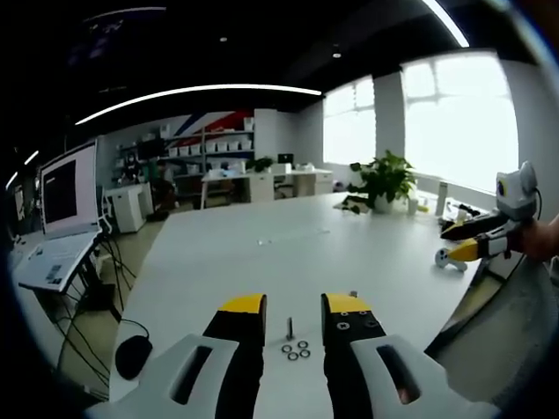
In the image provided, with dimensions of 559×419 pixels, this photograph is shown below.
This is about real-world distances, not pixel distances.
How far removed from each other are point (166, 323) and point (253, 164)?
135.96 inches

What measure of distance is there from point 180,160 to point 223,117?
1.794m

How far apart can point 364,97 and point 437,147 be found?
179.6cm

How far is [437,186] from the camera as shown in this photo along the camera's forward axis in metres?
1.793

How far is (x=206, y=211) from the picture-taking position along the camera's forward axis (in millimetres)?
1099

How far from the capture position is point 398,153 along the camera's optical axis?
2321 millimetres

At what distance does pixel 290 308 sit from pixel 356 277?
0.678 ft

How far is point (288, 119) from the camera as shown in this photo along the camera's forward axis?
5461 millimetres

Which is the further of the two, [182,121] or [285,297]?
[182,121]

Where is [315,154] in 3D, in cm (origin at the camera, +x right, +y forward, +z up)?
(93.8, 469.3, 145.2)

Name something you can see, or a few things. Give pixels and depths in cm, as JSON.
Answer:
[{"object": "white game controller", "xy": [442, 259], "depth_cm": 41.3}, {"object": "white table", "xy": [288, 253], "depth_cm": 60.7}, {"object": "potted plant", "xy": [382, 180], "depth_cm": 88.2}, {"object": "thin threaded stud", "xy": [290, 328], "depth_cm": 27.6}]

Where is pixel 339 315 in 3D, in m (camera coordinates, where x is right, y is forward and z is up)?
(0.028, 0.074, -0.050)

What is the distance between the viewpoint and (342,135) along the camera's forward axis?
3.674 metres

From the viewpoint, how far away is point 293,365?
228 millimetres

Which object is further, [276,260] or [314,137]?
[314,137]

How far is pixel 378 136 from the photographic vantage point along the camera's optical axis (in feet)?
8.550

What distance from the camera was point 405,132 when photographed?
6.958ft

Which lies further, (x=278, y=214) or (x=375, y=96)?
(x=375, y=96)
